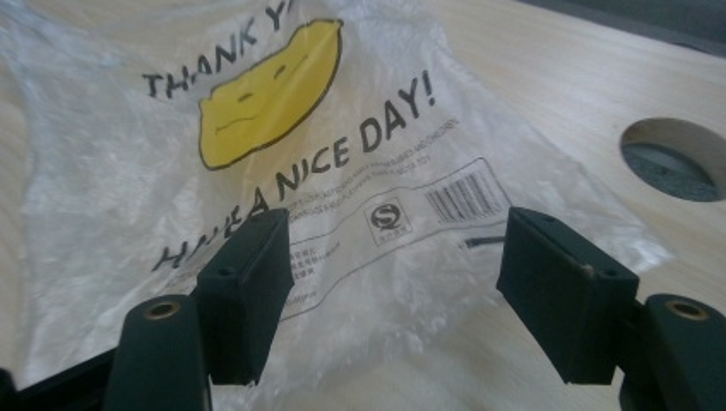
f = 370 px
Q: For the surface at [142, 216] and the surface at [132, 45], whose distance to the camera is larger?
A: The surface at [132, 45]
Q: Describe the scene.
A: A crinkled clear plastic bag with a printed yellow face and black lettering lies on a pale wood-look table. Two dark gripper jaws reach in from the bottom of the view. A round hole in the tabletop is visible on the right.
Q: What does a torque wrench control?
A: How tightly a fastener is turned
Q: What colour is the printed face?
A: The printed face is yellow with a black outline.
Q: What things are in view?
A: Plastic bag, table with a round hole, gripper jaws
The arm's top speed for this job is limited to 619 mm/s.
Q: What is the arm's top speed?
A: The arm's top speed is 619 mm/s.
